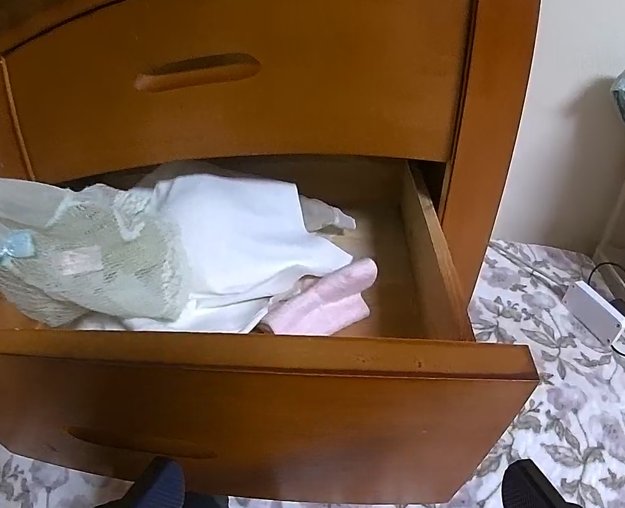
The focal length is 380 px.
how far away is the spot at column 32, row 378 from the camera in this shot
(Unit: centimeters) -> 15.0 cm
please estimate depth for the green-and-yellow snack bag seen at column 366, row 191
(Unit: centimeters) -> No green-and-yellow snack bag in view, so I can't say.
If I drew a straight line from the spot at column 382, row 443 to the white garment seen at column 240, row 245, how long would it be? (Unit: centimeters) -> 18.5 cm
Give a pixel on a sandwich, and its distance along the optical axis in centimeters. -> I can't find the sandwich in this picture.
